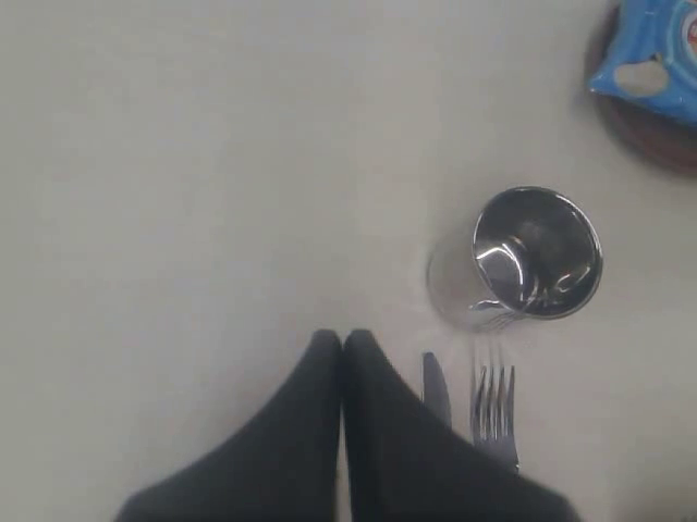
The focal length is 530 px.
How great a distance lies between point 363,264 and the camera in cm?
33.4

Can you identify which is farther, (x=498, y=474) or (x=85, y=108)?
(x=85, y=108)

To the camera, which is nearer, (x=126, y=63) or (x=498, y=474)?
(x=498, y=474)

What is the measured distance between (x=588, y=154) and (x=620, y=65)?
6.1 centimetres

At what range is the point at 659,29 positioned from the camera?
373 mm

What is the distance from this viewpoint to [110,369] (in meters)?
0.295

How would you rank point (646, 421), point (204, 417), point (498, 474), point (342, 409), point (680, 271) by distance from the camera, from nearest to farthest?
point (498, 474) → point (342, 409) → point (204, 417) → point (646, 421) → point (680, 271)

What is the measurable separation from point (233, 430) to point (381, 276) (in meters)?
0.123

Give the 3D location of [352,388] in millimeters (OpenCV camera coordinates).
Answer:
(1, 25, 88)

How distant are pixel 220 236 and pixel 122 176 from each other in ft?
0.229

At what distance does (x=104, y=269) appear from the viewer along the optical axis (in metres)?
0.310

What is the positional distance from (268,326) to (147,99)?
0.543ft

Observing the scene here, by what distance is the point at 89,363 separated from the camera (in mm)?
294

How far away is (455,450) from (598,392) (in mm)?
310

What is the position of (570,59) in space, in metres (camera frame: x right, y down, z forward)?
(0.168, -0.134, 0.407)

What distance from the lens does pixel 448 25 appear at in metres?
0.400

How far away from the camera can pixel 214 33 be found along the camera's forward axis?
36.8 centimetres

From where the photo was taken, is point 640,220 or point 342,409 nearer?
point 342,409

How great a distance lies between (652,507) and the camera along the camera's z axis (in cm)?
31.9

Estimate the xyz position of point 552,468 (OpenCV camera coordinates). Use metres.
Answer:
(0.120, 0.135, 0.316)

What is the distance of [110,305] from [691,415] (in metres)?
0.359

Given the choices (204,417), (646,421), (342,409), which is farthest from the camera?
(646,421)

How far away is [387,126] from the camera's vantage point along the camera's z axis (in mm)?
367
